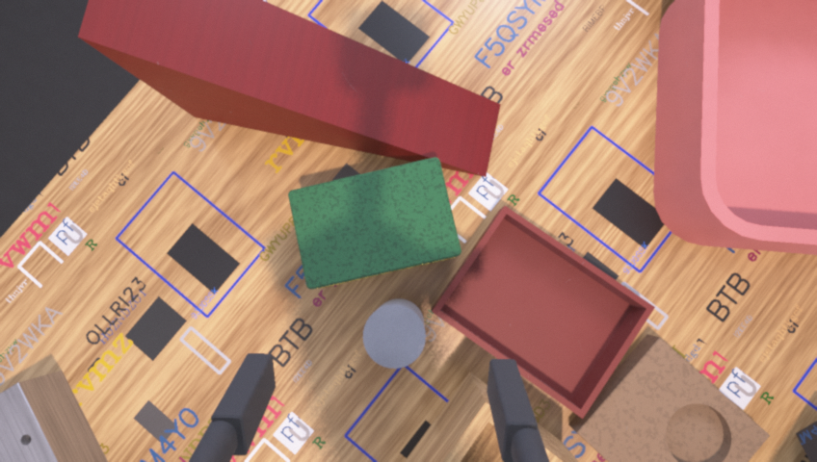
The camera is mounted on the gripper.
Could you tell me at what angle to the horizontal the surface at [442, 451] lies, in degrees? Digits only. 90
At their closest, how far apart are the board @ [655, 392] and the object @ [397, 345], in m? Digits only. 0.102
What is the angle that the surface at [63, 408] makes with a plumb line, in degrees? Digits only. 0
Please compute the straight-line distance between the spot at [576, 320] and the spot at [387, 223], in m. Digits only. 0.131
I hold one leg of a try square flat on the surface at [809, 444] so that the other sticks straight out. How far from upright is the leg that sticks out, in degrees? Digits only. 90
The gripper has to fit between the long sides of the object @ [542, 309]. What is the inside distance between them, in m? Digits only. 0.069
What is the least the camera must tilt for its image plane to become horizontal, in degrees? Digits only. 5
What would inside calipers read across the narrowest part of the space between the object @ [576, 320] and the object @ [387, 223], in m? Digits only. 0.006
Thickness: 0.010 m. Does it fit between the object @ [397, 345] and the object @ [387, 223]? yes
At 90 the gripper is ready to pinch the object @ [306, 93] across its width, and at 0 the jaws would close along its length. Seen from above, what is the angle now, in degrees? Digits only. 11
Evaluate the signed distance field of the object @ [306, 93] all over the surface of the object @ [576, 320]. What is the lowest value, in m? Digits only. 0.023
